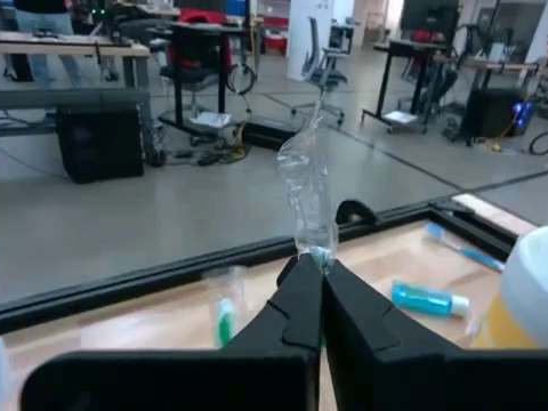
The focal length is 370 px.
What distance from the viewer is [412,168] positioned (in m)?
3.371

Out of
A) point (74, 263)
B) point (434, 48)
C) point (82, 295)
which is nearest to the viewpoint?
point (82, 295)

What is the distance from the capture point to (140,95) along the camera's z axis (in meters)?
2.643

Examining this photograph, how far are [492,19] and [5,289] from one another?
204.82 inches

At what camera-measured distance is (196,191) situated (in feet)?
8.571

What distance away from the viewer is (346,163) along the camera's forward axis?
3349mm

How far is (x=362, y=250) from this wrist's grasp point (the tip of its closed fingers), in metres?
0.470

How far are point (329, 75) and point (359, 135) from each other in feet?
2.638

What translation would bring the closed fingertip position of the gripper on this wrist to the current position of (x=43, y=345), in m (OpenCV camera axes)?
(-0.242, 0.119, 0.260)

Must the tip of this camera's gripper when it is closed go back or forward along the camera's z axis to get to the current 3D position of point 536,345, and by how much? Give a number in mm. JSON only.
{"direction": "forward", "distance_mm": 58}

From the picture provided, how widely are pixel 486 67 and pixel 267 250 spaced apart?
468.2 cm

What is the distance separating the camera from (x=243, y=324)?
41.1cm

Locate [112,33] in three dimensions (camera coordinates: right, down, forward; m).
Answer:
(-1.172, -1.247, 2.711)

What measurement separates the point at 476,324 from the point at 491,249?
0.186 meters

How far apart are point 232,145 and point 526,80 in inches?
151.78

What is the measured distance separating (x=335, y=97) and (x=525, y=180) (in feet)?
8.785

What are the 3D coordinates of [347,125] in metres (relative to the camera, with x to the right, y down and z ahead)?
(0.886, -0.965, 4.428)

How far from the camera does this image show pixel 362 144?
12.616 feet

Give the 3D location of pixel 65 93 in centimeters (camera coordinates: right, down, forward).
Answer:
(-134.3, -72.5, 241.4)

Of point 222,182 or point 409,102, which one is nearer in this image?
point 222,182

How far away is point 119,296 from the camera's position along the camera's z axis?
425 millimetres

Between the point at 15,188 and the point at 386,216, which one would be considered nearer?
the point at 386,216

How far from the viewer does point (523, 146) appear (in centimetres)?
426.7

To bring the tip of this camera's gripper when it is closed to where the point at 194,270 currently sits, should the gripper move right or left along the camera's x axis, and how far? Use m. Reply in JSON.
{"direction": "left", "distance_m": 0.113}

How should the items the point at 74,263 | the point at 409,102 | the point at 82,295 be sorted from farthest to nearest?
the point at 409,102, the point at 74,263, the point at 82,295

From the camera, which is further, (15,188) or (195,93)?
(195,93)

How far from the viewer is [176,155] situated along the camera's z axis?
3090 millimetres
